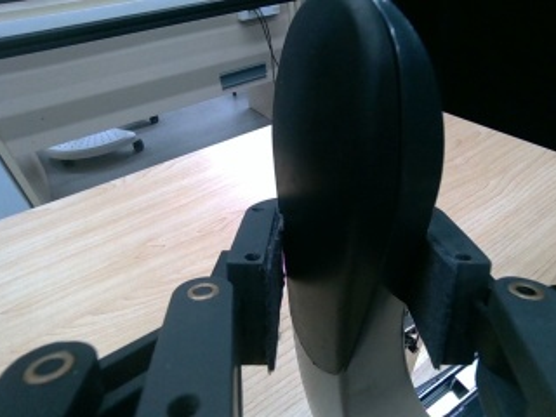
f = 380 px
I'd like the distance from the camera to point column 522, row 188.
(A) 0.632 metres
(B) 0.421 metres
B

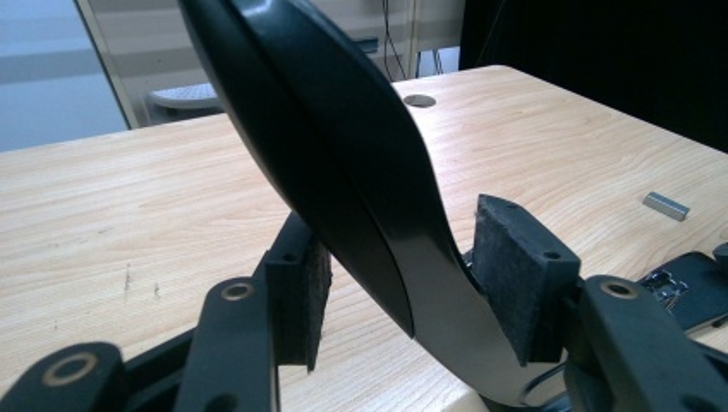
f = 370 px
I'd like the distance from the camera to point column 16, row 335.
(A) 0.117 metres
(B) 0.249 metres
B

